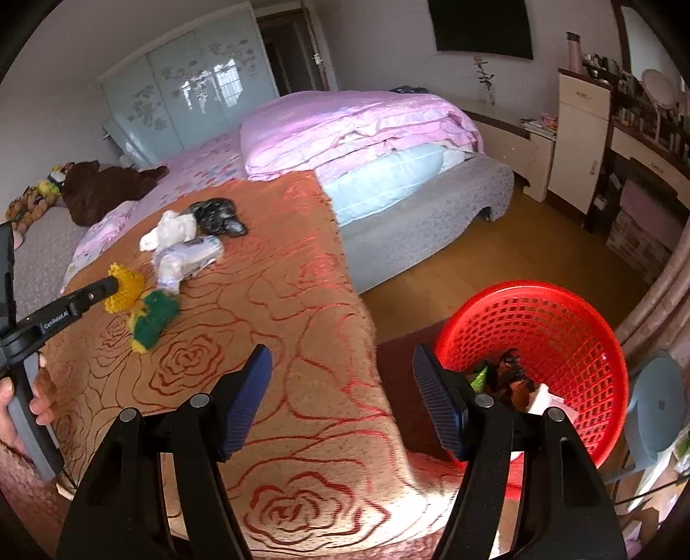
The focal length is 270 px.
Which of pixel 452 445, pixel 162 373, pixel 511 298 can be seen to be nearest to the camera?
pixel 452 445

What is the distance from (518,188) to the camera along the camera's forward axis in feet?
4.10

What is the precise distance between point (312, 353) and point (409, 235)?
78.6 centimetres

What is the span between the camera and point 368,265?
0.89 m

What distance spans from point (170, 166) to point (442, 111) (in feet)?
6.27

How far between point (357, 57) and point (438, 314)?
3481mm

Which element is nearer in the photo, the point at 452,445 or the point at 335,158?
the point at 452,445

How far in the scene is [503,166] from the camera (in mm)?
887

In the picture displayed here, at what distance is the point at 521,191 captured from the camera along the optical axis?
1.24 metres

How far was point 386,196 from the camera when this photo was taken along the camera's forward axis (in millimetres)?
850

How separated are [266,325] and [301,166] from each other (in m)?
0.65

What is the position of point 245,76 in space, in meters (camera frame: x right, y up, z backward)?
(-1.290, 2.750, -2.528)

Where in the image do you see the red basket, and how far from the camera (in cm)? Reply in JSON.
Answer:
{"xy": [561, 328], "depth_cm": 21.7}

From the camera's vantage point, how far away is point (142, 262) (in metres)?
0.32

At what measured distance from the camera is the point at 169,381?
174 millimetres

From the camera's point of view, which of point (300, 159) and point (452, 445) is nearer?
point (452, 445)

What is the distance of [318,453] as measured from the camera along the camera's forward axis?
0.13 meters

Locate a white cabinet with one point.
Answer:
[582,129]

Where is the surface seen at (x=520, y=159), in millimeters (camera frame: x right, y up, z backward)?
(1004, 702, -1128)

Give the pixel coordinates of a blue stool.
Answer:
(660, 409)
